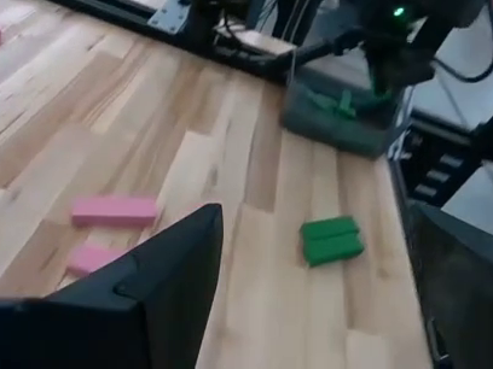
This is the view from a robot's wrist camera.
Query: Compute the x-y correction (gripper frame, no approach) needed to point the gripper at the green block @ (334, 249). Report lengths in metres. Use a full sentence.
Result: To line the gripper up with the green block @ (334, 249) in its own frame, it should move 0.046 metres right and 0.197 metres down.
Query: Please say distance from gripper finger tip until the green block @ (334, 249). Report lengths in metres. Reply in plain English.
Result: Straight-line range from the fingertips to the green block @ (334, 249): 0.351 metres.
